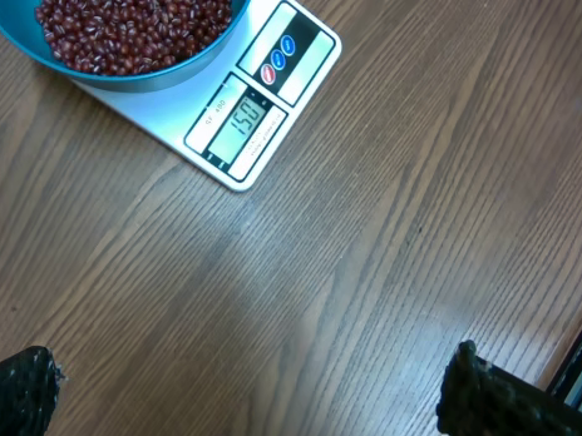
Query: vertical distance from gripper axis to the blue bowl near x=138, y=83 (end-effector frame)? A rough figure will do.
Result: 4 centimeters up.
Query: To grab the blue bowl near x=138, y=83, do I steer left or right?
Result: Left.
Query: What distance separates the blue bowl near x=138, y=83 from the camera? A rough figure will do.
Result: 24 centimeters.
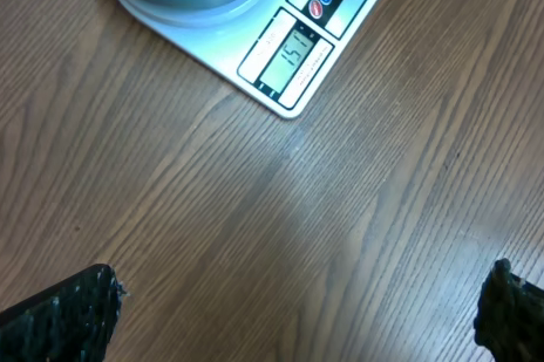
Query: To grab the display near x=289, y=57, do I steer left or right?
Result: Left.
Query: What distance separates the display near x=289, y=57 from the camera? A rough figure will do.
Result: 31 centimeters.
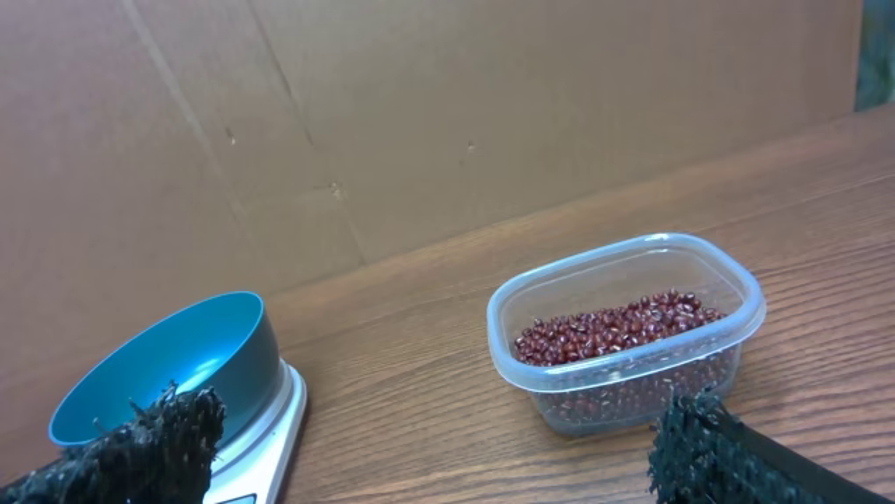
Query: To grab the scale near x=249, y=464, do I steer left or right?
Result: Left.
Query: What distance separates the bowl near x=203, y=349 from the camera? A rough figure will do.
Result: 44 centimeters.
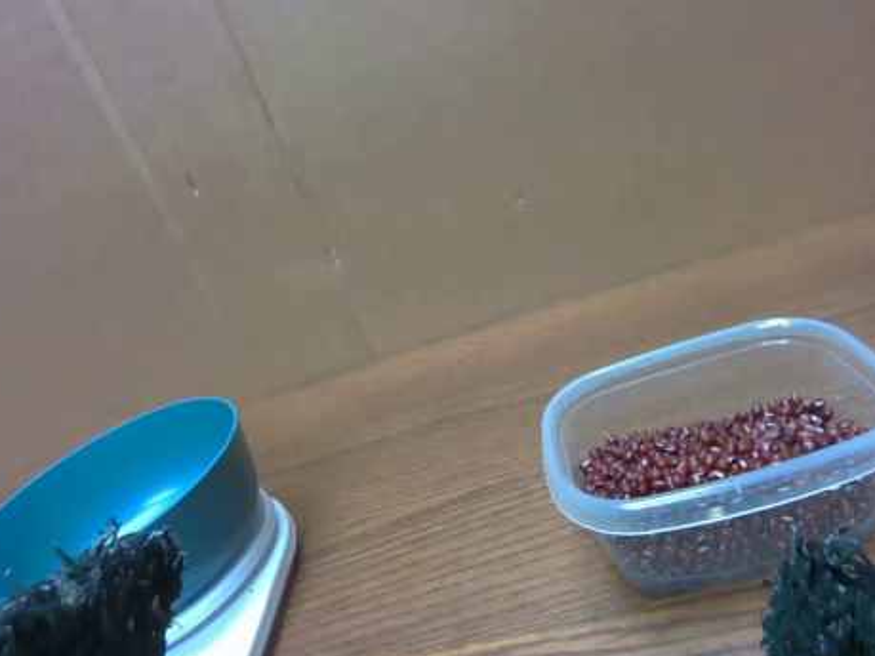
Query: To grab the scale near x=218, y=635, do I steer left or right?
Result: Left.
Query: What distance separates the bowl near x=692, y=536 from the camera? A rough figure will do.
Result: 26 centimeters.
